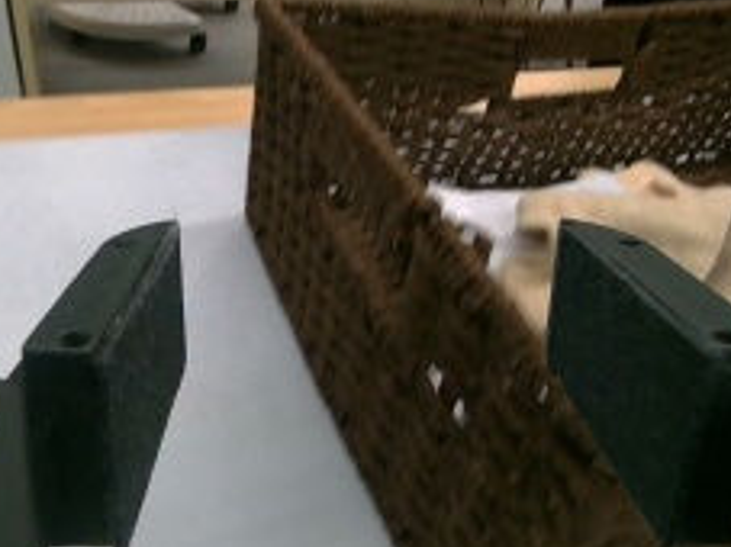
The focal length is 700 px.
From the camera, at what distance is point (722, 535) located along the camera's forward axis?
0.261 feet

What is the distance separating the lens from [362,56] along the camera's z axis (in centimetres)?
35.0

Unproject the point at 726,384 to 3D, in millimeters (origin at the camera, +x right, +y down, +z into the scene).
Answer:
(36, 11, 74)

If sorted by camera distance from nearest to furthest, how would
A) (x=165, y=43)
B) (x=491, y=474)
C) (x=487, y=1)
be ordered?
(x=491, y=474)
(x=487, y=1)
(x=165, y=43)

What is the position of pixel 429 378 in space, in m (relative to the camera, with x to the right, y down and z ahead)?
(0.019, 0.031, 0.216)

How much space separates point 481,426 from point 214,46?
2.05 m

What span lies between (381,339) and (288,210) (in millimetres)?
91

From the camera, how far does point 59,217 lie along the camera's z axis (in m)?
0.36

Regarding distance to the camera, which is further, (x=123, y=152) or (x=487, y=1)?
(x=487, y=1)

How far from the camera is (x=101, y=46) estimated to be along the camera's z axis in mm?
1942

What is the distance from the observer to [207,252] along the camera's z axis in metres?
0.35

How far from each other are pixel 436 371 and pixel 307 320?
9.0 centimetres

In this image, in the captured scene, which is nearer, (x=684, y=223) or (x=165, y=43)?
(x=684, y=223)

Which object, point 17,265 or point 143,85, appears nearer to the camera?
point 17,265

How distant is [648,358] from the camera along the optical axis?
8.3cm

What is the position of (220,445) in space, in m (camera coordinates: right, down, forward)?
(-0.056, 0.066, 0.269)

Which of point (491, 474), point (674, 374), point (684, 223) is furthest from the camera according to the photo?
point (684, 223)

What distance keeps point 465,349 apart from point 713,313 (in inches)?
4.60

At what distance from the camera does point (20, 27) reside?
132.6 cm

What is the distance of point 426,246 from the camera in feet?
0.67

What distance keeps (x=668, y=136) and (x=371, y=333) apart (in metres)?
0.32

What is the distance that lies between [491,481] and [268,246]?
174mm

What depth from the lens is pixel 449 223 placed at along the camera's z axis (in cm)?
19.7
